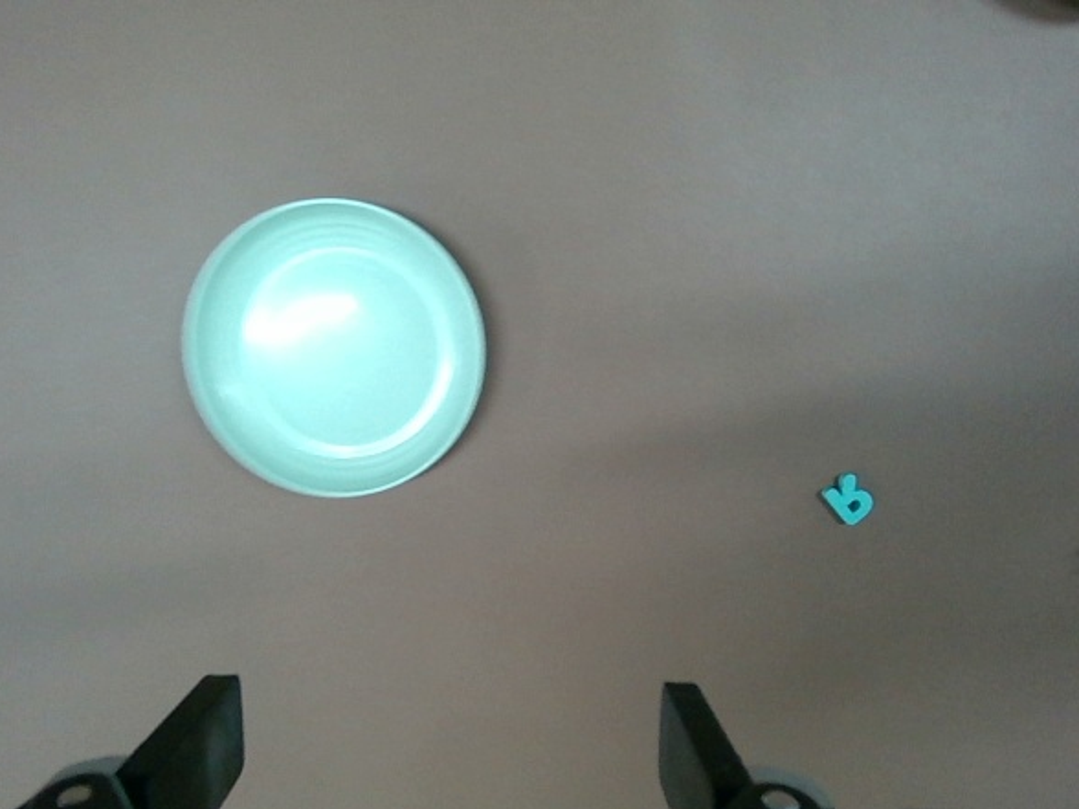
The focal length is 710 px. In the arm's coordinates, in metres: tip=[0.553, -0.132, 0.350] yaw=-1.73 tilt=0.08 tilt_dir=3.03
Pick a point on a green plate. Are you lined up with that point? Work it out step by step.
Green plate: pixel (336, 351)
Where the gripper would land: (481, 449)
Error right in the image ≈ -0.100 m
Error up in the image ≈ 0.072 m
Image right, in the arm's axes = (cos(yaw), sin(yaw)) = (cos(-1.73), sin(-1.73)) = (-0.159, -0.987)
Image up, in the arm's axes = (-sin(yaw), cos(yaw)) = (0.987, -0.159)
Move = error right · image right + error up · image up = -0.100 · (-0.159, -0.987) + 0.072 · (0.987, -0.159) = (0.087, 0.087) m
Goal = tip + move = (0.553, -0.132) + (0.087, 0.087) = (0.640, -0.045) m
Distance to move = √(0.087² + 0.087²) = 0.123 m
Lined up (within 0.02 m)? 0.123 ≥ 0.02, so no
